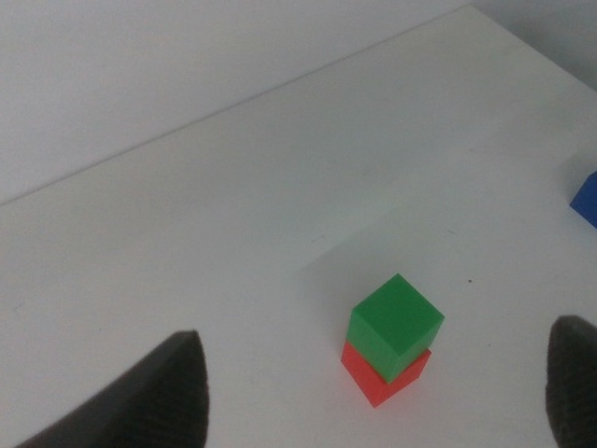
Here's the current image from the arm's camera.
Q: Going 4 inches along the direction the fingers point: short of the green cube at [396, 321] still?
[a] Yes [b] No
A: a
Q: Is the green cube at [396, 321] left or right of the robot hand?
[a] left [b] right
A: b
